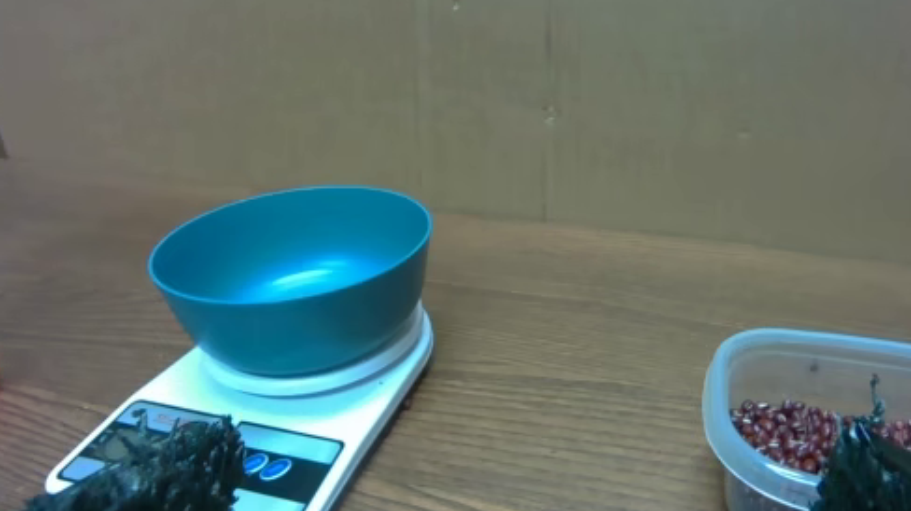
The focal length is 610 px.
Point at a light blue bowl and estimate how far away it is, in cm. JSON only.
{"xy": [290, 273], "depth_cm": 44.7}
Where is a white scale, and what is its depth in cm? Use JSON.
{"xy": [310, 420], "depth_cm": 34.2}
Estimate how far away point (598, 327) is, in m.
0.473
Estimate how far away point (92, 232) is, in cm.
63.1
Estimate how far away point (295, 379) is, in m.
0.349
